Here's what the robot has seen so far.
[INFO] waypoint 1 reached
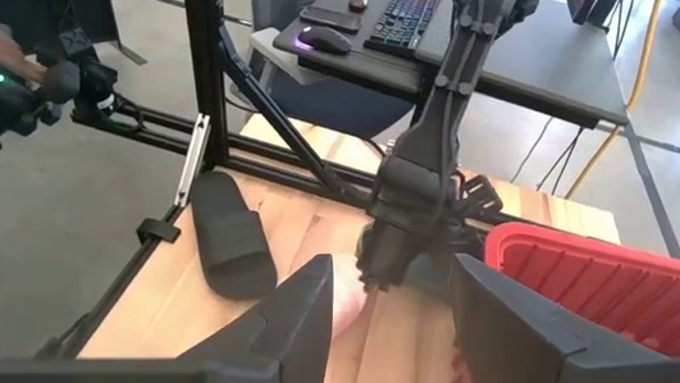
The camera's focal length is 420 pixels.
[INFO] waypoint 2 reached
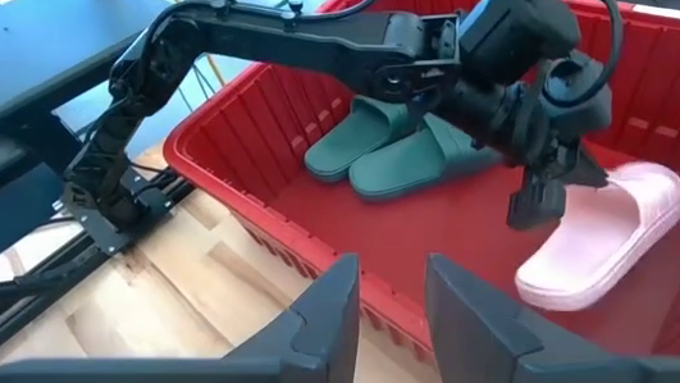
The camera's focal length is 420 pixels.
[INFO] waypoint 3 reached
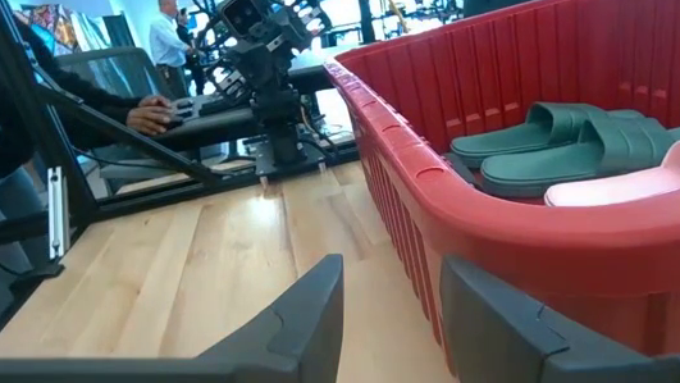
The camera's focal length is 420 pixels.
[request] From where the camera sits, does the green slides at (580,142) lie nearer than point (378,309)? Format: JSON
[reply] {"value": false}
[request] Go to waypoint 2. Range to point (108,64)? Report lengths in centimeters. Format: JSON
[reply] {"value_cm": 87.2}
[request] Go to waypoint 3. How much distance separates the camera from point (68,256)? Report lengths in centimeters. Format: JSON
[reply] {"value_cm": 63.1}
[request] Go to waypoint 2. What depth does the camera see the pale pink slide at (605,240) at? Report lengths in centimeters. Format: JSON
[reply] {"value_cm": 42.4}
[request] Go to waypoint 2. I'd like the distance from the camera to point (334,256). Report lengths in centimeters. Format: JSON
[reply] {"value_cm": 35.7}
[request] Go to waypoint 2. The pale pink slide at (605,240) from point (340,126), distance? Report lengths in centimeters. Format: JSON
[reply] {"value_cm": 42.2}
